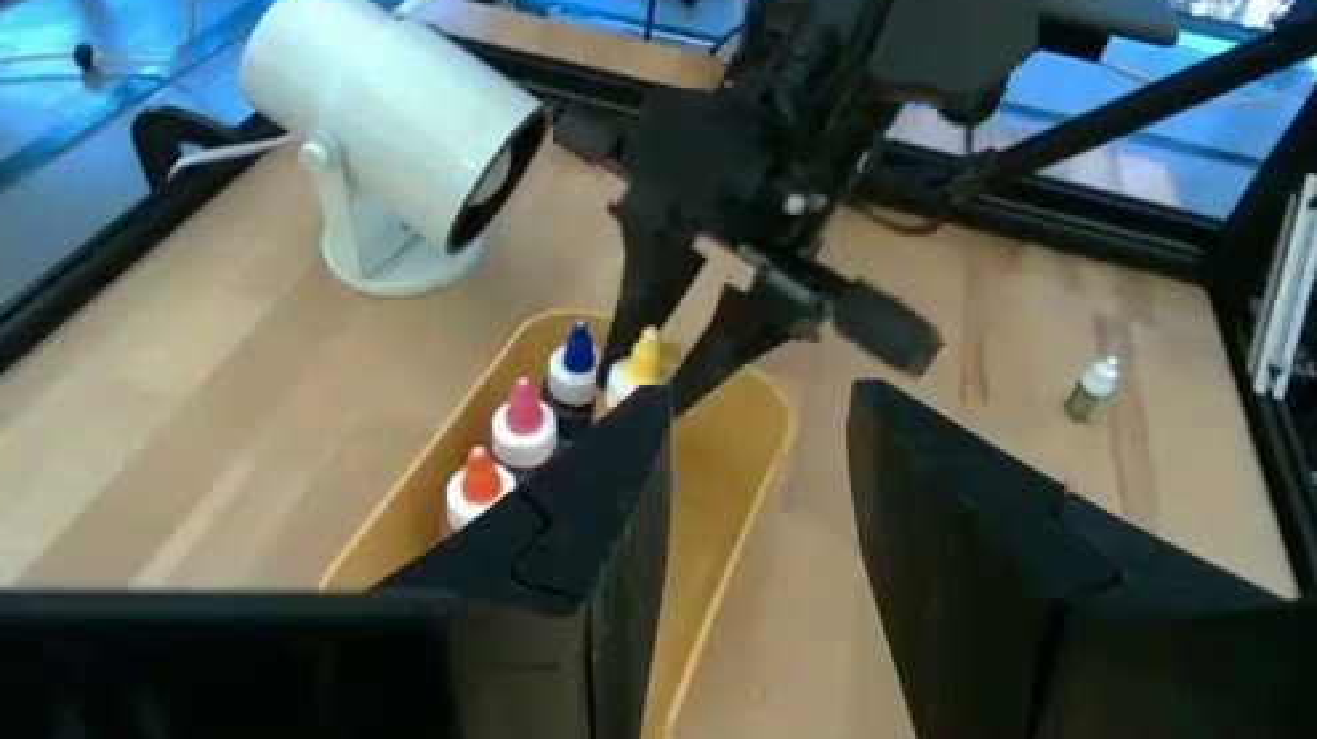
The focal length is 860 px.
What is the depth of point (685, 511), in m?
0.453
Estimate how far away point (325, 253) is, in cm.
55.0
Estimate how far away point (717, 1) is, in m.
2.858
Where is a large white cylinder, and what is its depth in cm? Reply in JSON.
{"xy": [352, 73], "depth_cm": 46.7}
